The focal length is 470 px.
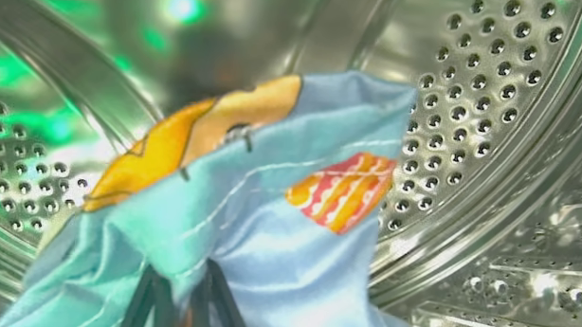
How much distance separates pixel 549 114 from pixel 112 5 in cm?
27.9

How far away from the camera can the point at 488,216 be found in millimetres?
355

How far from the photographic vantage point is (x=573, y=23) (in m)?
0.312

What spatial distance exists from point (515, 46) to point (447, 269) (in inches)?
6.16

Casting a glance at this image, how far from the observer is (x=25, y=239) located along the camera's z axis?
32.1 centimetres

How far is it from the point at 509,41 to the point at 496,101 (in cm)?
3.8

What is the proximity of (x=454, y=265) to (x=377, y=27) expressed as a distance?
0.603 feet

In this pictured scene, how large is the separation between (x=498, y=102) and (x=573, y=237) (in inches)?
3.70

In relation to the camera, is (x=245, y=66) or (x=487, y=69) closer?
(x=245, y=66)

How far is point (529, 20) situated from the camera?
311mm

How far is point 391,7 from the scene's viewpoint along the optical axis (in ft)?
0.914

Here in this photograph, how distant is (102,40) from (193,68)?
5.5cm

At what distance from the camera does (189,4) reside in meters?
0.248

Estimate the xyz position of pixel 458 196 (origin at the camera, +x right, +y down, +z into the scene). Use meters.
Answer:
(0.116, 0.024, 0.353)

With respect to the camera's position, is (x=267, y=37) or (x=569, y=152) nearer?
(x=267, y=37)

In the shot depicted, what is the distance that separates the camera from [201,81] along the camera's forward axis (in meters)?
0.270

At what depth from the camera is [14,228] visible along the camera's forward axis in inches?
12.50

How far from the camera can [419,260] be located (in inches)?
14.38

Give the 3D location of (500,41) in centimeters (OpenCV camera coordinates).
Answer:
(12.6, -7.4, 31.5)

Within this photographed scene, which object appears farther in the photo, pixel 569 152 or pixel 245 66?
pixel 569 152

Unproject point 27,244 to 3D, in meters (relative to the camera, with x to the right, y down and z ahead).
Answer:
(-0.199, 0.061, 0.322)
